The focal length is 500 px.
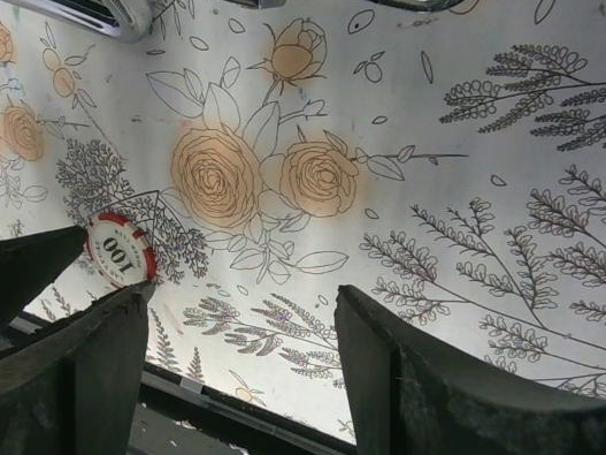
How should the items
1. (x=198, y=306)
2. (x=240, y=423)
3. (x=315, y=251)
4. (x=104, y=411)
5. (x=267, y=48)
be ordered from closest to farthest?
(x=104, y=411) < (x=267, y=48) < (x=315, y=251) < (x=198, y=306) < (x=240, y=423)

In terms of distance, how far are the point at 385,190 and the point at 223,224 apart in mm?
65

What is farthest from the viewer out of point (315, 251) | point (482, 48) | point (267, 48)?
point (315, 251)

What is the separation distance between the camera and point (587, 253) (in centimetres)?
14.0

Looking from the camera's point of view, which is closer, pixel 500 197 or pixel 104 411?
pixel 104 411

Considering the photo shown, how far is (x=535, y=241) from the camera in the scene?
0.14m

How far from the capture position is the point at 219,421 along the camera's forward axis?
248 millimetres

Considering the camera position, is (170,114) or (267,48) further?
(170,114)

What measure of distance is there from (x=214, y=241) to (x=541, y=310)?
0.11m

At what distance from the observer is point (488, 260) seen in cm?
15.2

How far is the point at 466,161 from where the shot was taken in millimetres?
143

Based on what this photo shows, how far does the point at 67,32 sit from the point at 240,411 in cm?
18.5

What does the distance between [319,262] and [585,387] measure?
3.45 inches

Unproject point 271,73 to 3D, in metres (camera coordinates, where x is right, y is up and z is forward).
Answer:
(-0.010, 0.048, 0.155)

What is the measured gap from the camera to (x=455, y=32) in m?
0.13

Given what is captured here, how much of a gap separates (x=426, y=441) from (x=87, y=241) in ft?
0.64

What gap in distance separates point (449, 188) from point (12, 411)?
0.405ft

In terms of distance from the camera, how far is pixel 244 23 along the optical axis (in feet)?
0.50

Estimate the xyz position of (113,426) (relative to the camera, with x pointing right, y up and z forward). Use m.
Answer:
(-0.042, -0.044, 0.104)

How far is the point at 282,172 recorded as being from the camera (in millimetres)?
168

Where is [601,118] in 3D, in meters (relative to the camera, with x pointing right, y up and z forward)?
(0.070, 0.026, 0.126)

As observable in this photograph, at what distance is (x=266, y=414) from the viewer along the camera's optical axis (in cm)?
23.2

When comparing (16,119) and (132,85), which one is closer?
(132,85)
